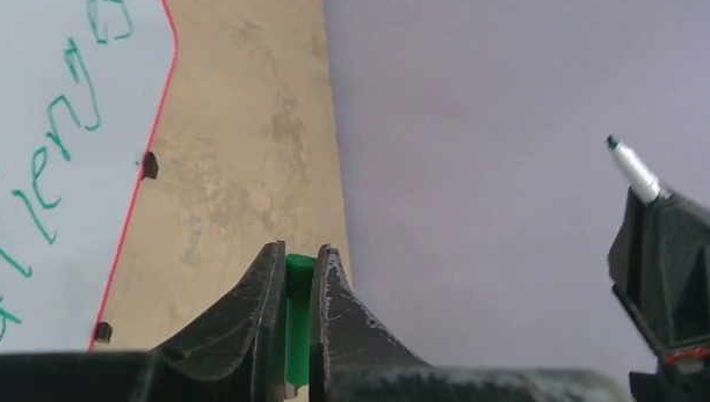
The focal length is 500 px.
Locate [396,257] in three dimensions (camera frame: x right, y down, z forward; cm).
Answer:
(6.5, 9.1, 81.8)

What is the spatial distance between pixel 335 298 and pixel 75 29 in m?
0.29

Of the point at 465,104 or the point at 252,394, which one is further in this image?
the point at 465,104

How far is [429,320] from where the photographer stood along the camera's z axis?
0.80 m

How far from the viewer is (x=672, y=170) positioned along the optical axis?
2.109 ft

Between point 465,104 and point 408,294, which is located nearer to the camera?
point 465,104

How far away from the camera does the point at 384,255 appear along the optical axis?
0.83m

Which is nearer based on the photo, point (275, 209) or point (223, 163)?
point (223, 163)

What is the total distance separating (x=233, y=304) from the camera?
9.7cm

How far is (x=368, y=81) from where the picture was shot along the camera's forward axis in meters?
0.83

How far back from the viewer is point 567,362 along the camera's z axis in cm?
70.8

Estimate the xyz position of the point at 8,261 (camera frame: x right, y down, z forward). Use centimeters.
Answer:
(-19.2, 3.3, 26.6)

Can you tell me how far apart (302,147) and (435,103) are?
22.0 cm

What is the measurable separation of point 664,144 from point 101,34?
0.65 m

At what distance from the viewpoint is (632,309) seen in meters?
0.28

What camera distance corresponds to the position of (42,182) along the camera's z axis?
0.938 ft

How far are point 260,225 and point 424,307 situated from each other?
0.31m

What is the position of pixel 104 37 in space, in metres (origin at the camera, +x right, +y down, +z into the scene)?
(-0.176, -0.115, 0.334)

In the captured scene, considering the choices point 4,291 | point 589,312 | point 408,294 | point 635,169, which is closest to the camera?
point 635,169

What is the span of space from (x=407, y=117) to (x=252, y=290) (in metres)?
0.72

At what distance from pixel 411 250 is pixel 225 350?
74.1 cm

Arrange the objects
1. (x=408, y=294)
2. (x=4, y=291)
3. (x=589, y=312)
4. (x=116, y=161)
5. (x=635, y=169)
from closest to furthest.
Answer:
(x=635, y=169)
(x=4, y=291)
(x=116, y=161)
(x=589, y=312)
(x=408, y=294)

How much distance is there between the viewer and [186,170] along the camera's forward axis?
52.7 cm
